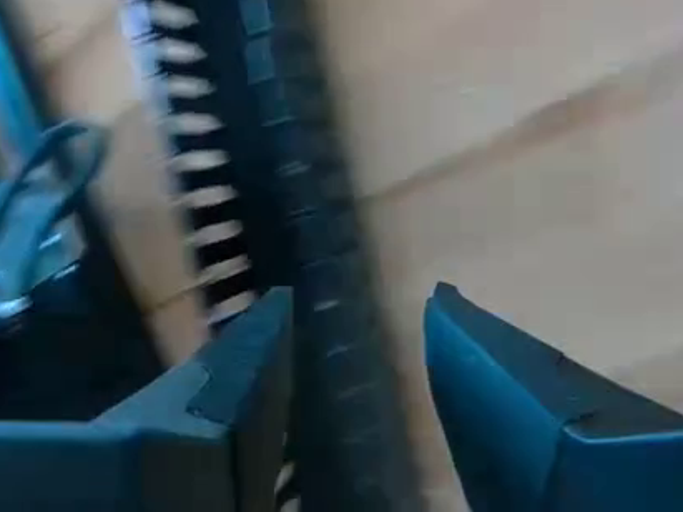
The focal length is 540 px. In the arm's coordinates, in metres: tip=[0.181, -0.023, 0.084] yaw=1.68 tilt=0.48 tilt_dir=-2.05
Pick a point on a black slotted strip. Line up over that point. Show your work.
Black slotted strip: pixel (270, 163)
Going straight down, the gripper lands at: (441, 243)
Gap right in the picture: about -0.061 m
Gap up in the picture: about 0.031 m
Picture right, in the arm's axes = (cos(yaw), sin(yaw)) = (cos(1.68), sin(1.68)) = (-0.109, 0.994)
Picture up, in the arm's axes = (-sin(yaw), cos(yaw)) = (-0.994, -0.109)
Move = gap right * picture right + gap up * picture up = -0.061 * (-0.109, 0.994) + 0.031 * (-0.994, -0.109) = (-0.024, -0.064) m
Target = tip + move = (0.181, -0.023) + (-0.024, -0.064) = (0.157, -0.087) m
Length of the move = sqrt((-0.024)^2 + (-0.064)^2) = 0.068 m
Lined up before the move (within 0.02 m)? 0.068 >= 0.02, so no
